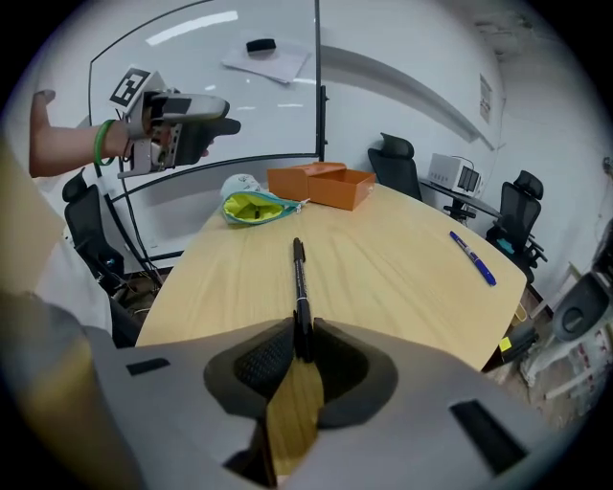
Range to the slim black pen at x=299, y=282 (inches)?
5.5 inches

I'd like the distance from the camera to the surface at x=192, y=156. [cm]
17.0 centimetres

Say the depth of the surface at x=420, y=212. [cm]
30.3 centimetres

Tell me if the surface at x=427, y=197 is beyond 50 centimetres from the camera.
yes

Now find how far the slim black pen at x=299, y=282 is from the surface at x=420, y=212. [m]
0.356 metres

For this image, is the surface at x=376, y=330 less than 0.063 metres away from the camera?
no

